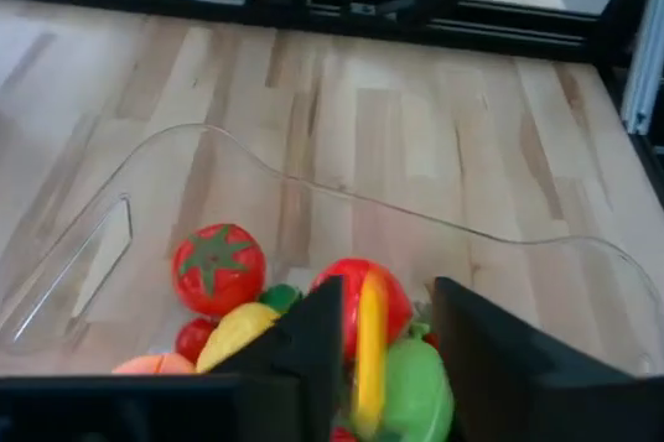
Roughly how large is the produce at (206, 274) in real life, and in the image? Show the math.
Real size ≈ 5.1 cm
Edge pixels: (176, 290), (259, 249)
Apparent size = √((259 − 176)² + (290 − 249)²) = 93 px
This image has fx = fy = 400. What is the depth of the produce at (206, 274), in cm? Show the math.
Distance = focal length × real size ÷ apparent size = 400 × 5.1 ÷ 93 = 21.9 cm
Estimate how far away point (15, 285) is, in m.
0.26
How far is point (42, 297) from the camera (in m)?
0.25
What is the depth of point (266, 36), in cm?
42.1
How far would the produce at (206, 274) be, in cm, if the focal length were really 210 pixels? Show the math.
Distance = focal length × real size ÷ apparent size = 210 × 5.1 ÷ 93 = 11.5 cm
